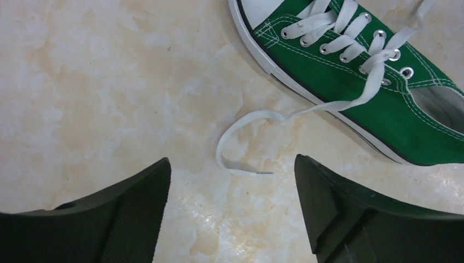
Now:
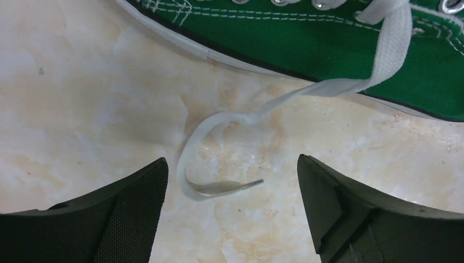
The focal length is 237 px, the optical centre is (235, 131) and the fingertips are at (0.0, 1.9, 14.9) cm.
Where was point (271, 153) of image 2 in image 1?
[285, 153]
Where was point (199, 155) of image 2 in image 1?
[237, 136]
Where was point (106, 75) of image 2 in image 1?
[204, 64]
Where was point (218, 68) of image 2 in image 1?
[271, 85]
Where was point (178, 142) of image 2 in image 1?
[227, 122]
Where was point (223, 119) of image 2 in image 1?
[264, 114]
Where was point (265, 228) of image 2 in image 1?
[261, 218]
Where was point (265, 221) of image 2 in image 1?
[263, 211]
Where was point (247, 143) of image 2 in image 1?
[271, 139]
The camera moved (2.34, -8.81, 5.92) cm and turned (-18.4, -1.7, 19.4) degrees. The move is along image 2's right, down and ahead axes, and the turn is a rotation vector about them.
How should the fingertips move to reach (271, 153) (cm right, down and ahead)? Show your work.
Same point in image 1: (285, 153)
Lens distortion: small
Without the rotation = (285, 153) rotated by (18.4, 1.7, -19.4) degrees = (286, 57)
Shift in y = 57 − 153 = -96 px
Pixels from centre = 57 − 131 = -74 px
Depth = (focal length × move down − pixels from centre × move ahead) / shift = (237 × (-8.81) − (-74) × 5.92) / (-96) = (-2087.97 − (-438.08)) / (-96) = -1649.89 / (-96) = 17.2 cm
Right of the camera = (x − centre x) × depth / focal length = (271 − 235) × 17.2 / 237 = 2.6 cm
Down from the camera = (y − centre y) × depth / focal length = (153 − 131) × 17.2 / 237 = 1.6 cm
From the fingertips = (right, down, depth) − fingertips = (2.6, 1.6, 17.2) − (0.0, 1.9, 14.9) = (2.6, -0.3, 2.3) cm
Would closing now pinch that exact spot? no
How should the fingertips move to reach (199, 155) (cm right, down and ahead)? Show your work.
Same point in image 1: (237, 136)
Lens distortion: small
Without the rotation = (237, 136) rotated by (18.4, 1.7, -19.4) degrees = (233, 57)
Shift in y = 57 − 155 = -98 px
Pixels from centre = 57 − 131 = -74 px
Depth = (focal length × move down − pixels from centre × move ahead) / shift = (237 × (-8.81) − (-74) × 5.92) / (-98) = (-2087.97 − (-438.08)) / (-98) = -1649.89 / (-98) = 16.8 cm
Right of the camera = (x − centre x) × depth / focal length = (199 − 235) × 16.8 / 237 = -2.6 cm
Down from the camera = (y − centre y) × depth / focal length = (155 − 131) × 16.8 / 237 = 1.7 cm
From the fingertips = (right, down, depth) − fingertips = (-2.6, 1.7, 16.8) − (0.0, 1.9, 14.9) = (-2.6, -0.2, 1.9) cm
Would closing now pinch that exact spot? maybe
